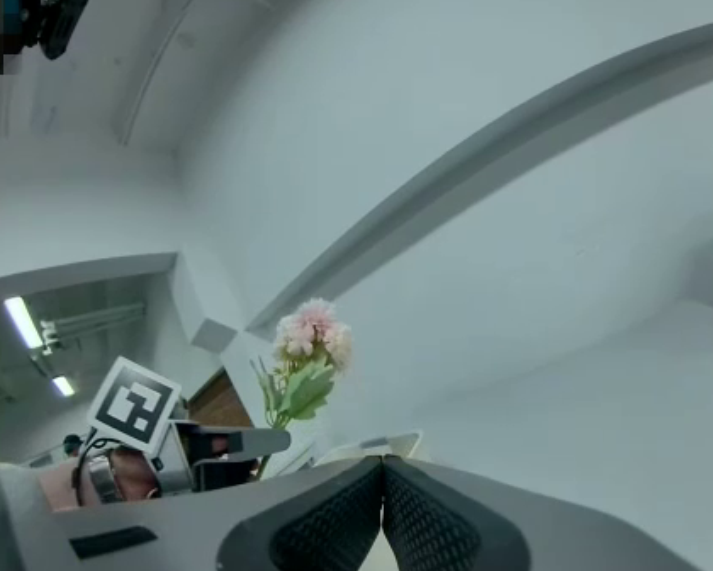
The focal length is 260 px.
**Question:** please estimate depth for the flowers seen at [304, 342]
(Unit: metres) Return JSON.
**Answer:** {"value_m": 0.306}

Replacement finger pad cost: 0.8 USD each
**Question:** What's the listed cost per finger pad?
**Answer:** 0.8 USD

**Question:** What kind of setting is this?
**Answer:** Indoor room with pale walls

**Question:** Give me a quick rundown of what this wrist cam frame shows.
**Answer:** The gripper's dark textured fingers are closed at the bottom of the frame. Behind them on the left, a second gripper-like device with a black-and-white square marker sits next to a bunch of pale pink flowers with green leaves. The rest is mostly plain pale wall and ceiling, with some lights on at the left.

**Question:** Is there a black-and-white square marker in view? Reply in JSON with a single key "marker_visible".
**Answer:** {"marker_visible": true}

